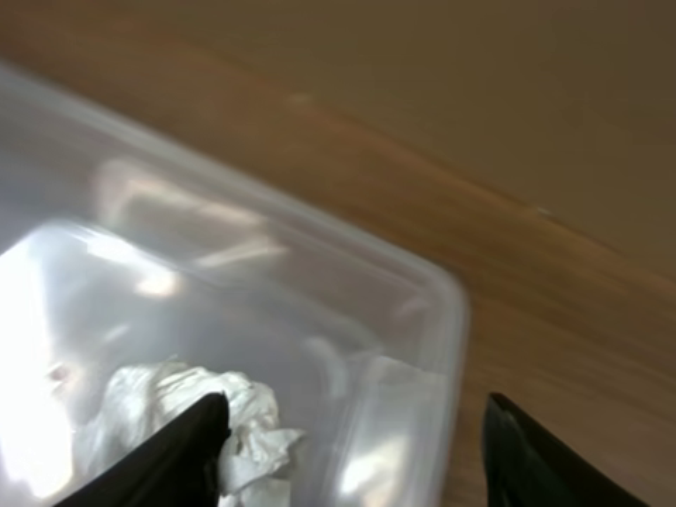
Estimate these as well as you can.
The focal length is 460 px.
Distance of the point at [324, 28] from the lens (metres)? Use a full sentence. -> The point at [324, 28] appears at a camera distance of 0.310 meters.
How far off is the point at [548, 110] from whoever took this picture (metres)? Use a full sentence. -> The distance from the camera to the point at [548, 110] is 0.299 meters.
Along the viewing direction, how far away is the point at [610, 427] (metres)? Use a full sentence. -> From the viewpoint of this photo, the point at [610, 427] is 0.306 meters away.
